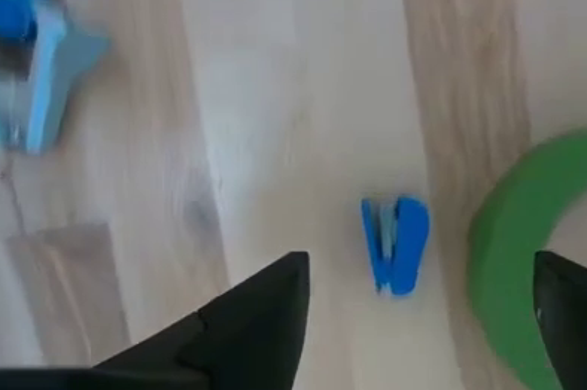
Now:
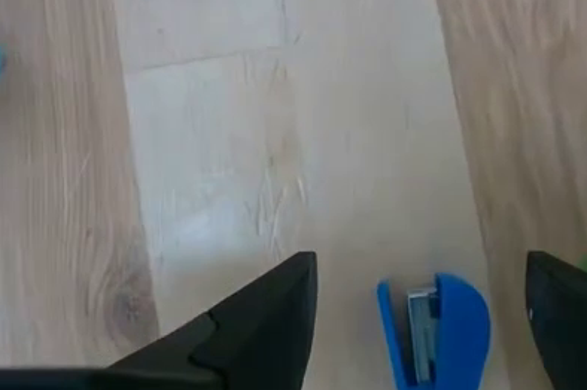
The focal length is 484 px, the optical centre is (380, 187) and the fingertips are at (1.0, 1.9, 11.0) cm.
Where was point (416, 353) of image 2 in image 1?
[384, 240]
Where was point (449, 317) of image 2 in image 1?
[404, 221]
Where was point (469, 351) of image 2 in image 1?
[416, 239]
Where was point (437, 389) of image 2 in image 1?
[395, 261]
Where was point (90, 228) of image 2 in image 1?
[172, 162]
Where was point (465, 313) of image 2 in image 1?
[414, 218]
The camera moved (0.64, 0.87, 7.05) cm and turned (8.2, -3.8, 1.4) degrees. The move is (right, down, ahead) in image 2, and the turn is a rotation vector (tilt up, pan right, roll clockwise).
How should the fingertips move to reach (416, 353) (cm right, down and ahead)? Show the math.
In image 1: (384, 240)
Lens distortion: small
Corrected for the turn = (384, 240) rotated by (-8.2, 3.8, -1.4) degrees = (419, 311)
Parallax in y = 311 - 353 = -42 px
Pixels from centre = 311 - 187 = 124 px
Depth = (focal length * move down - pixels from centre * move ahead) / parallax = (484 * 0.87 - 124 * 7.05) / (-42) = (421.08 - 874.2) / (-42) = -453.12 / (-42) = 10.8 cm
Right of the camera = (x - centre x) * depth / focal length = (416 - 380) * 10.8 / 484 = 0.8 cm
Down from the camera = (y - centre y) * depth / focal length = (353 - 187) * 10.8 / 484 = 3.7 cm
From the fingertips = (right, down, depth) - fingertips = (0.8, 3.7, 10.8) - (1.0, 1.9, 11.0) = (-0.2, 1.8, -0.2) cm
Would closing now pinch that exact spot? maybe
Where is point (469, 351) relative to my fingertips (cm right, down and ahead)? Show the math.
In image 1: (416, 239)
Lens distortion: small
Corrected for the turn = (416, 239) rotated by (-8.2, 3.8, -1.4) degrees = (452, 310)
Parallax in y = 310 - 351 = -41 px
Pixels from centre = 310 - 187 = 123 px
Depth = (focal length * move down - pixels from centre * move ahead) / parallax = (484 * 0.87 - 123 * 7.05) / (-41) = (421.08 - 867.15) / (-41) = -446.07 / (-41) = 10.9 cm
Right of the camera = (x - centre x) * depth / focal length = (469 - 380) * 10.9 / 484 = 2.0 cm
Down from the camera = (y - centre y) * depth / focal length = (351 - 187) * 10.9 / 484 = 3.7 cm
From the fingertips = (right, down, depth) - fingertips = (2.0, 3.7, 10.9) - (1.0, 1.9, 11.0) = (1.0, 1.8, -0.1) cm
Would closing now pinch that exact spot? maybe
